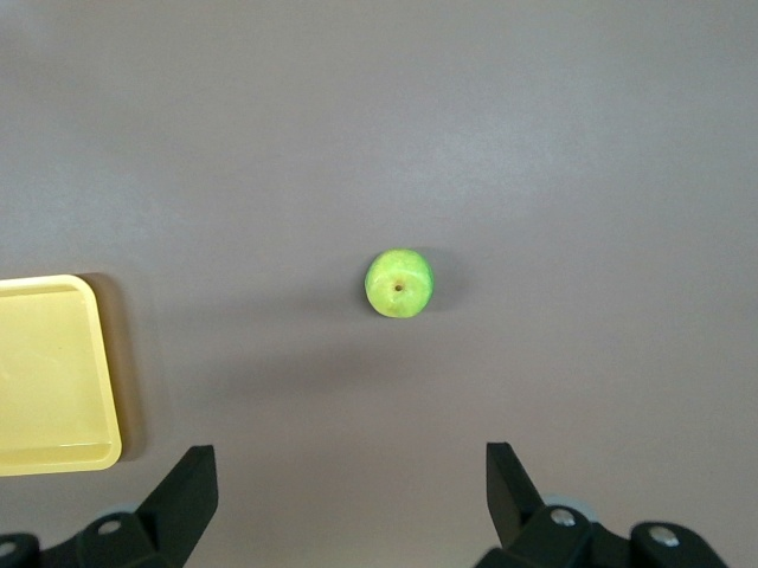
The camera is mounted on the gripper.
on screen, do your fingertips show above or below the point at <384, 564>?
above
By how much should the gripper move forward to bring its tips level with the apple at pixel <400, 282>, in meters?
0.353 meters
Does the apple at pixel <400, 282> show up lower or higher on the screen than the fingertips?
higher
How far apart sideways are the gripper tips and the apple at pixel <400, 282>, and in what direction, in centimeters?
right: 3.5 centimeters
